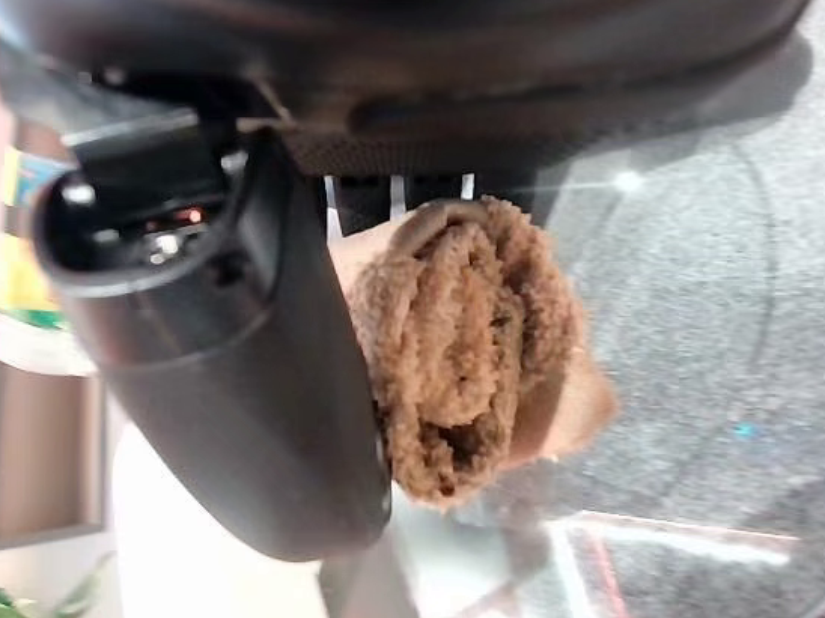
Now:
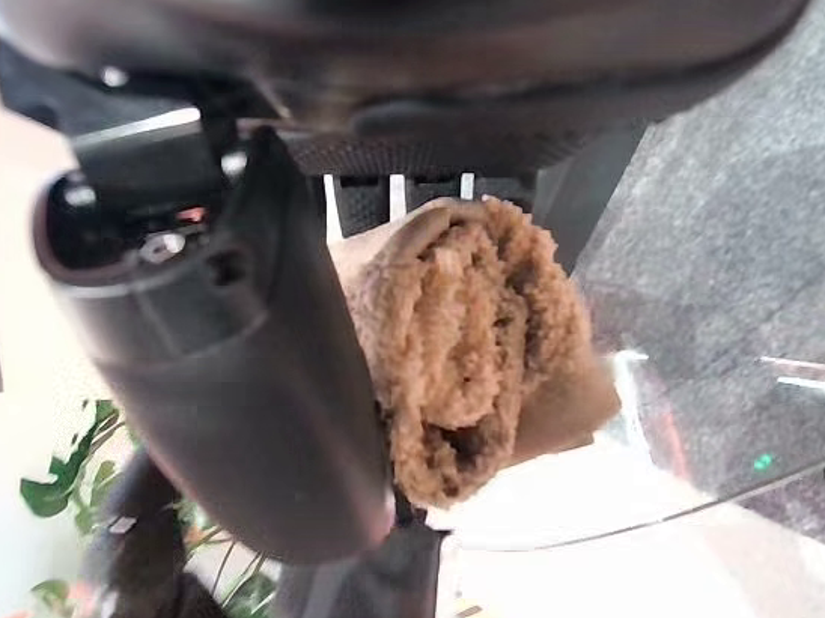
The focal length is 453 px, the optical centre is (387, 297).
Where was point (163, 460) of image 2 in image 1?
on the gripper
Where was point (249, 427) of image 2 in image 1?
on the gripper
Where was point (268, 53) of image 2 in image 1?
on the gripper
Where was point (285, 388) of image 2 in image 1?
on the gripper
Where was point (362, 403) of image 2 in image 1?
on the gripper
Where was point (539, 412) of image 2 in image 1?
moved
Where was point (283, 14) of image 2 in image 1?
on the gripper
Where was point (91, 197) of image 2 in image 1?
on the gripper
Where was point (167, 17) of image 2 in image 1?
on the gripper
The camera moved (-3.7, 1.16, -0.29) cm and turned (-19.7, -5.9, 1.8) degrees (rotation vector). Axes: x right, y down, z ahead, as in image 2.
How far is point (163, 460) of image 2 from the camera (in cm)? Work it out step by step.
Same point in image 1: it moves with the camera, so can't triangulate
Estimated depth ≈ 7.3 cm
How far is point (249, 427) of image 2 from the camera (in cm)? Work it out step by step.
Same point in image 1: it moves with the camera, so can't triangulate
Estimated depth ≈ 6.9 cm
